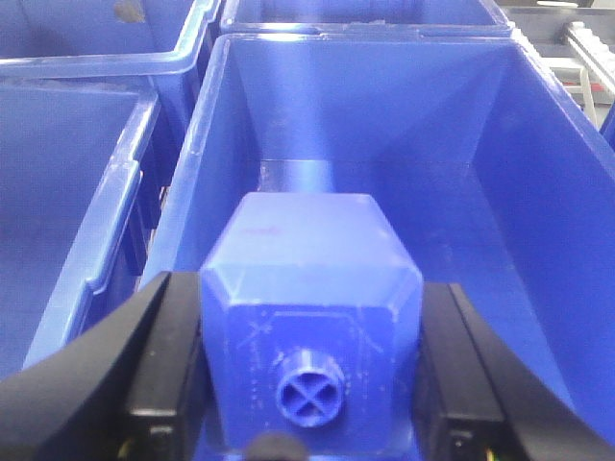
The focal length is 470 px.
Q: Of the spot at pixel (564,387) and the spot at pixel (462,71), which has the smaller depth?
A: Between the spot at pixel (462,71) and the spot at pixel (564,387), the nearer to the camera turns out to be the spot at pixel (564,387).
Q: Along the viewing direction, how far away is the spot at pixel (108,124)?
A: From the look of it, the spot at pixel (108,124) is 466 millimetres from the camera.
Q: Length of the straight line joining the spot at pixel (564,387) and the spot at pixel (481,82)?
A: The distance of the spot at pixel (564,387) from the spot at pixel (481,82) is about 339 millimetres.
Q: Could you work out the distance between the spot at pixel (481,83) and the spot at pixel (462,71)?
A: The distance from the spot at pixel (481,83) to the spot at pixel (462,71) is 29 millimetres.
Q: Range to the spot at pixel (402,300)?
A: In this image, the depth of the spot at pixel (402,300) is roughly 83 millimetres.
